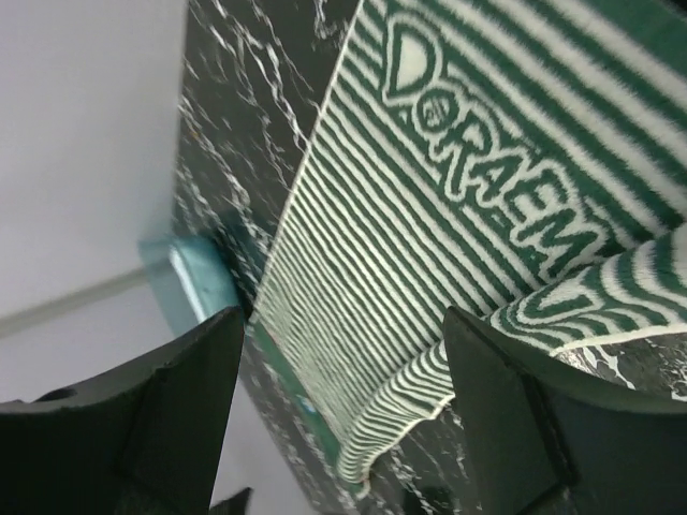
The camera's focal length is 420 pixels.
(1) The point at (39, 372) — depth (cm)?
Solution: Roughly 88.2 cm.
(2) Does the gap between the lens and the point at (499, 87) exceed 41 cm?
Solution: No
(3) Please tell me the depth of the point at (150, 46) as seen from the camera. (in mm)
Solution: Maybe 546 mm.
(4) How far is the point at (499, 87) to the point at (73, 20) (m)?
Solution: It's about 0.482 m.
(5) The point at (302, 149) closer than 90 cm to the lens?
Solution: Yes
